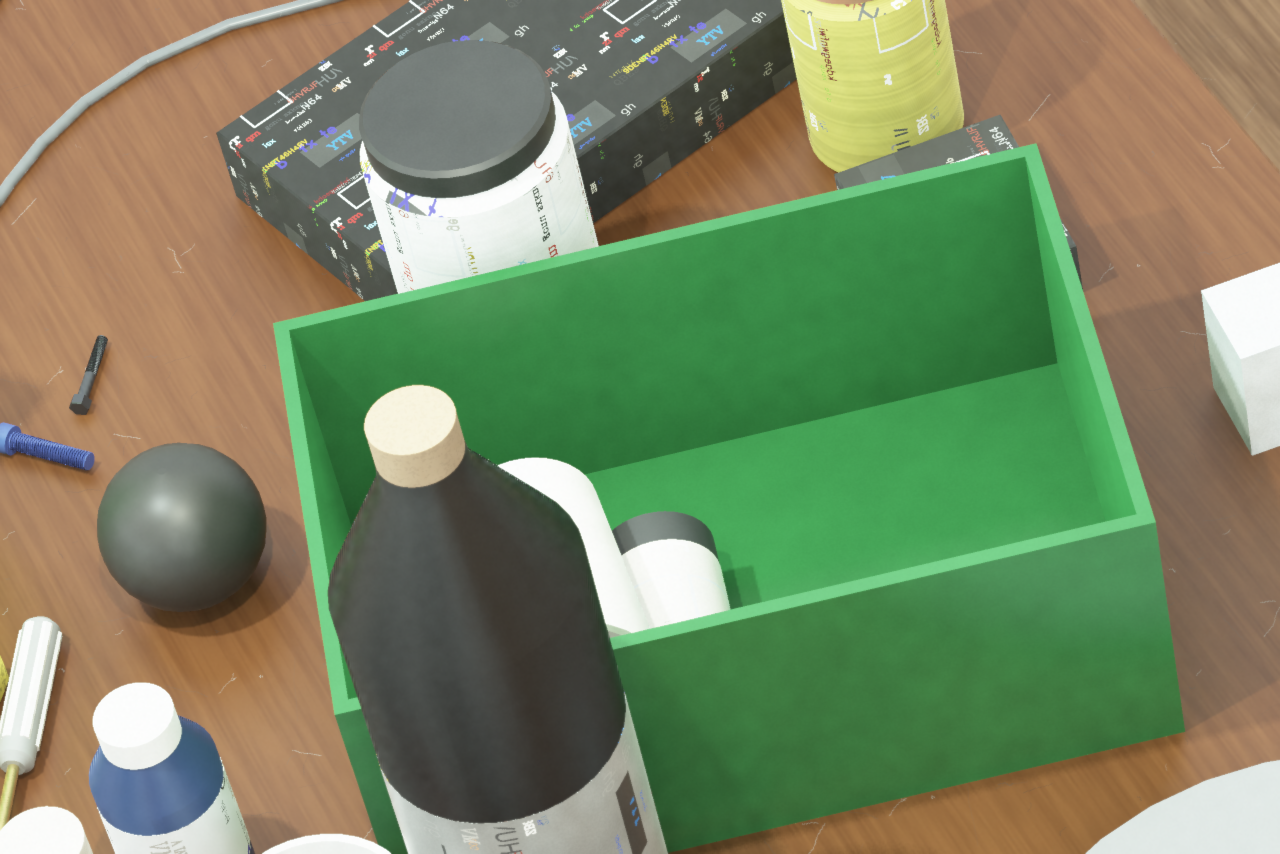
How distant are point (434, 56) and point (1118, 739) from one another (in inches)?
14.90

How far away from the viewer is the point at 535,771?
1.711m

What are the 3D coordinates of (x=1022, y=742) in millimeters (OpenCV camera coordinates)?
(142, 117, 1890)

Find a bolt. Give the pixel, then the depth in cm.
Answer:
(89,377), 211.2 cm

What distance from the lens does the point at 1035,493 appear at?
1.988m

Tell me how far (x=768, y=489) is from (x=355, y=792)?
0.678 ft

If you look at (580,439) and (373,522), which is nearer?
(373,522)

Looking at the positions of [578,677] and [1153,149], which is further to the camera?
[1153,149]

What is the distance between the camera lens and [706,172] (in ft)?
7.025

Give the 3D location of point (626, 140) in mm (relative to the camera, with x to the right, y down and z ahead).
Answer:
(-6, -119, 2117)

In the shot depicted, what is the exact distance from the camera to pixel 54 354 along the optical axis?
213.4 cm

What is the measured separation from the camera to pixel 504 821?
172.6cm

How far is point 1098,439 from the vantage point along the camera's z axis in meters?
1.912

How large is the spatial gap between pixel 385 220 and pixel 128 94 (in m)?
0.289

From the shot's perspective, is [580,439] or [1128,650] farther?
[580,439]

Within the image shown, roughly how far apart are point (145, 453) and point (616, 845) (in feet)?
1.084

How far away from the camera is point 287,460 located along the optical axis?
2070mm

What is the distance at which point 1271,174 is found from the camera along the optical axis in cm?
208.6
